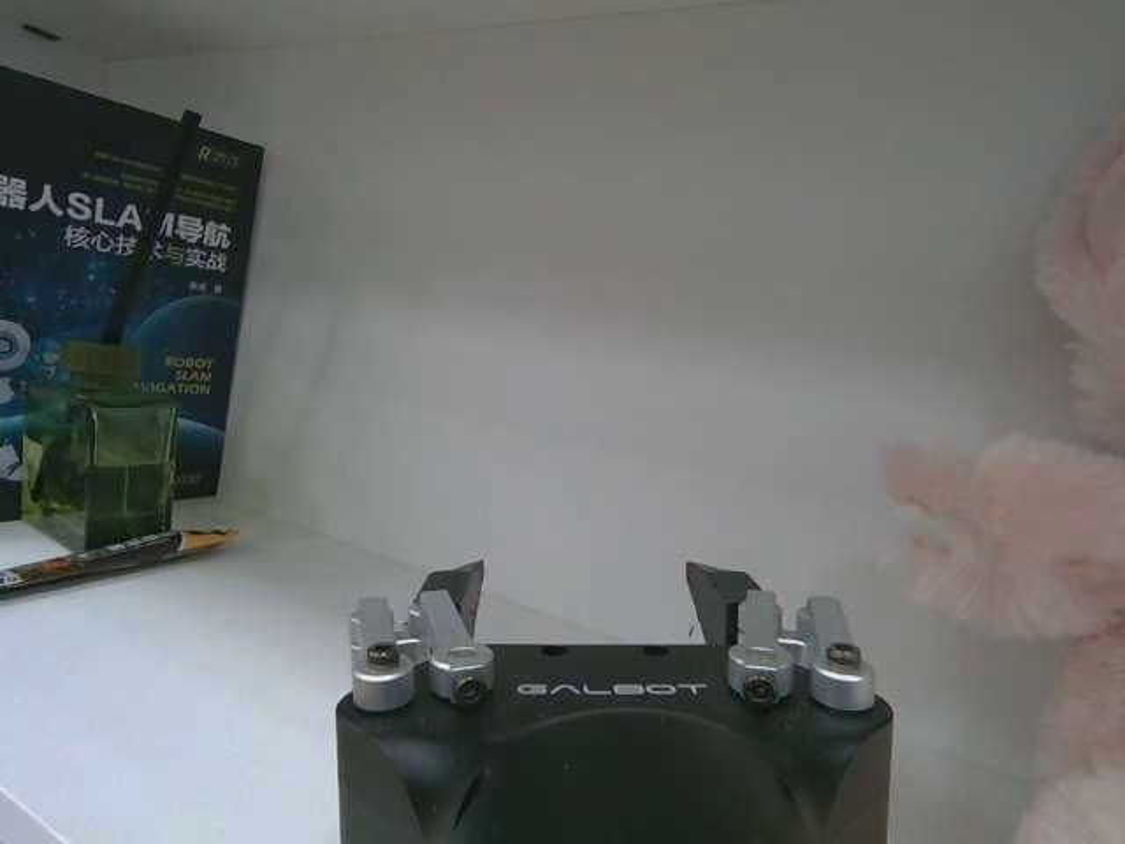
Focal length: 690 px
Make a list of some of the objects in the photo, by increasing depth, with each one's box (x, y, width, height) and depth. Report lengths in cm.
1. green glass bottle: [23, 343, 155, 207], 38.8 cm
2. dark blue book: [0, 67, 264, 453], 43.7 cm

